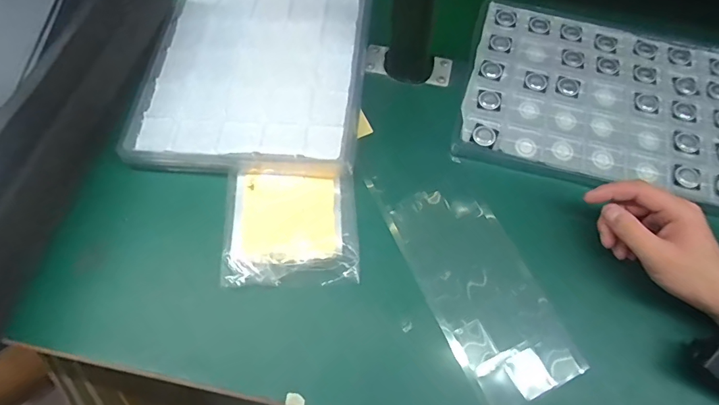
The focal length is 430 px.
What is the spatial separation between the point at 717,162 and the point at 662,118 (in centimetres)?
7.0

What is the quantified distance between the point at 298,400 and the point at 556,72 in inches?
16.97

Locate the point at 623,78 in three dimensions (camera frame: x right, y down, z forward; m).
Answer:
(0.303, -0.142, 0.471)

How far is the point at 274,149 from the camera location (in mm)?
430

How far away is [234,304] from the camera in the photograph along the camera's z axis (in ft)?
1.31

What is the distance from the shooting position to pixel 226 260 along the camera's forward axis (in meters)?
0.40

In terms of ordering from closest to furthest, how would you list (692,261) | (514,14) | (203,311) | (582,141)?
(692,261) → (203,311) → (582,141) → (514,14)

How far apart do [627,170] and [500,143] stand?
133 millimetres

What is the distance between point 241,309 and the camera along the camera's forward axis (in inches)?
15.75

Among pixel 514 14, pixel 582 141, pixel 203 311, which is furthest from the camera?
pixel 514 14

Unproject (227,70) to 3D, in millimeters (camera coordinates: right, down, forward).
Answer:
(-139, -140, 466)

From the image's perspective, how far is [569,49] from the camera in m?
0.49

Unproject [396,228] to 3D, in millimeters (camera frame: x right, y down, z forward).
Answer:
(37, 25, 419)

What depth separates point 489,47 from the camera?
498mm

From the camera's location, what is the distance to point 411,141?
457 mm

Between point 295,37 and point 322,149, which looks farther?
point 295,37

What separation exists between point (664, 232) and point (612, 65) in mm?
234

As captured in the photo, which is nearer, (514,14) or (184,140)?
(184,140)

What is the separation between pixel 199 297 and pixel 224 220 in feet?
0.24

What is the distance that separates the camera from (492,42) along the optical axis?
50.1 centimetres

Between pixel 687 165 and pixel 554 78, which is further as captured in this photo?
pixel 554 78

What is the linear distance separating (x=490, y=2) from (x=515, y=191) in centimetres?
25.7

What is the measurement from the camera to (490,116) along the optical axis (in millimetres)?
458
